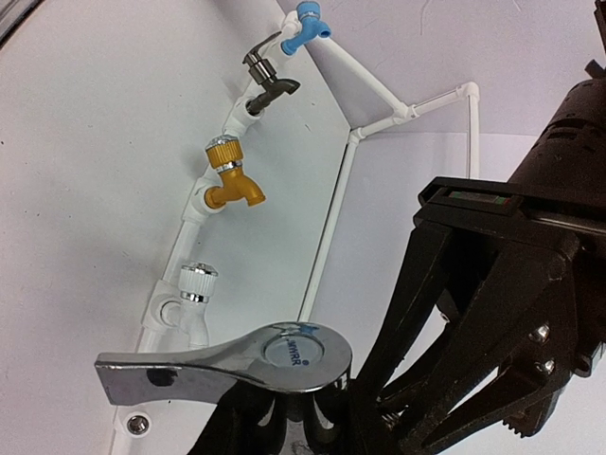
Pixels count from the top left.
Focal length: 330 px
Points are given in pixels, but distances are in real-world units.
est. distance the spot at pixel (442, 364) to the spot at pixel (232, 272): 0.47 m.
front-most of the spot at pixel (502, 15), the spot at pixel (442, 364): The spot at pixel (442, 364).
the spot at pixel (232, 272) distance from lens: 0.52 m.
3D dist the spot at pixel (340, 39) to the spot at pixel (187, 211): 0.50 m.
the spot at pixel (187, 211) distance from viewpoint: 0.42 m.
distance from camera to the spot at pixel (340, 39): 0.62 m.
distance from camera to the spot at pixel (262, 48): 0.37 m.
